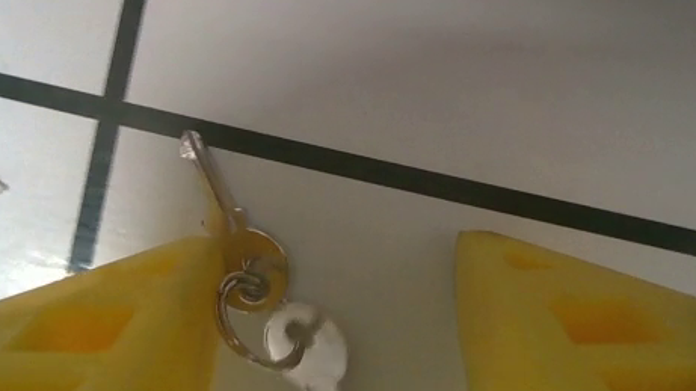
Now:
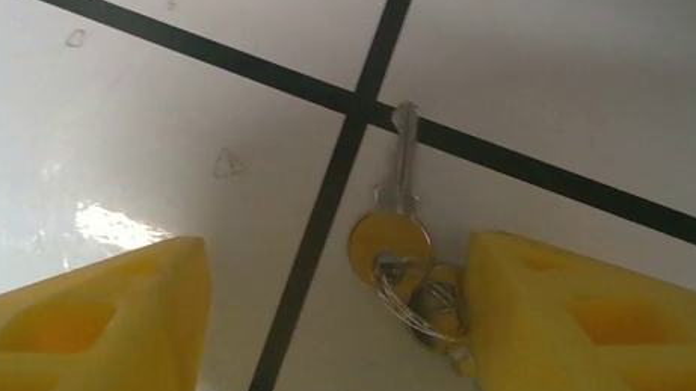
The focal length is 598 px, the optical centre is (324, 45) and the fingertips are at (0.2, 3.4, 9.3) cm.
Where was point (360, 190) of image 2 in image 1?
[122, 192]
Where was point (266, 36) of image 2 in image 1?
[12, 52]
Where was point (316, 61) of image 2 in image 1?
[63, 70]
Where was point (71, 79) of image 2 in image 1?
out of view
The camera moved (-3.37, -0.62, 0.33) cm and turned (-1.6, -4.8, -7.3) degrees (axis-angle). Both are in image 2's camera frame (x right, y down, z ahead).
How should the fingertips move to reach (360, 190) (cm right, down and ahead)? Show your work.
In image 1: (122, 192)
Lens distortion: small
Corrected for the turn = (122, 192) rotated by (1.6, 4.8, 7.3) degrees = (162, 148)
Shift in x = 162 - 360 = -198 px
Pixels from centre = 162 - 324 = -162 px
Depth = (focal length * move right - pixels from centre * move ahead) / shift = (598 * (-3.37) - (-162) * 0.33) / (-198) = (-2015.26 - (-53.46)) / (-198) = -1961.8 / (-198) = 9.9 cm
Right of the camera = (x - centre x) * depth / focal length = (360 - 324) * 9.9 / 598 = 0.6 cm
Down from the camera = (y - centre y) * depth / focal length = (190 - 45) * 9.9 / 598 = 2.4 cm
From the fingertips = (right, down, depth) - fingertips = (0.6, 2.4, 9.9) - (0.2, 3.4, 9.3) = (0.4, -1.0, 0.6) cm
Between the fingers? maybe
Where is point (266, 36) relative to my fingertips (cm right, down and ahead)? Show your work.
In image 1: (12, 52)
Lens distortion: small
Corrected for the turn = (12, 52) rotated by (1.6, 4.8, 7.3) degrees = (75, 0)
Shift in x = 75 - 266 = -191 px
Pixels from centre = 75 - 324 = -249 px
Depth = (focal length * move right - pixels from centre * move ahead) / shift = (598 * (-3.37) - (-249) * 0.33) / (-191) = (-2015.26 - (-82.17)) / (-191) = -1933.09 / (-191) = 10.1 cm
Right of the camera = (x - centre x) * depth / focal length = (266 - 324) * 10.1 / 598 = -1.0 cm
Down from the camera = (y - centre y) * depth / focal length = (36 - 45) * 10.1 / 598 = -0.2 cm
From the fingertips = (right, down, depth) - fingertips = (-1.0, -0.2, 10.1) - (0.2, 3.4, 9.3) = (-1.2, -3.6, 0.8) cm
Between the fingers? no
